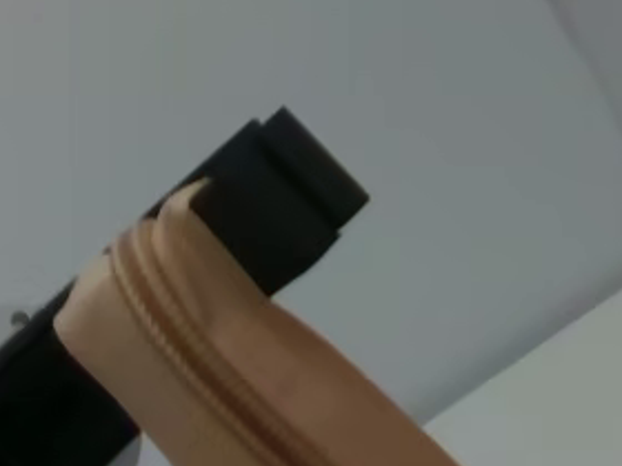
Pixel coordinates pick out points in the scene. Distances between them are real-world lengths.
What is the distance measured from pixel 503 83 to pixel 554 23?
0.05 metres

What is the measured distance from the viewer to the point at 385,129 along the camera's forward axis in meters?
0.80

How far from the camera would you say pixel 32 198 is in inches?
29.28

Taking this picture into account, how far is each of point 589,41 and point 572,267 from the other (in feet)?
0.48

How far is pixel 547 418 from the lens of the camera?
73.9 cm

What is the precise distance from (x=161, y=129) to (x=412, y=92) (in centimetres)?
15.4

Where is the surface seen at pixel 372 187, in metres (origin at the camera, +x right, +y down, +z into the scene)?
(0.037, -0.027, 0.805)

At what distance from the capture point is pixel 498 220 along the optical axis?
83.5 centimetres

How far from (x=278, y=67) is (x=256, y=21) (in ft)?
0.10

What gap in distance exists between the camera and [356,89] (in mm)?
793

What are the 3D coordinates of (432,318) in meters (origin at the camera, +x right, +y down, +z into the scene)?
(0.075, 0.053, 0.831)

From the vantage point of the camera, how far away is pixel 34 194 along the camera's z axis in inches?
29.28

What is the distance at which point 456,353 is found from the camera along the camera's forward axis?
0.84 m

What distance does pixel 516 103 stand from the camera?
32.54 inches

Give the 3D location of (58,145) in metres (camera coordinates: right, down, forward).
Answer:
(-0.139, -0.048, 0.743)

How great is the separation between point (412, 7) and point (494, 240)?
0.15 meters

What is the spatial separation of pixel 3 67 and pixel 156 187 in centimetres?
10.7

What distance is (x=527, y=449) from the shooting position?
2.367 ft
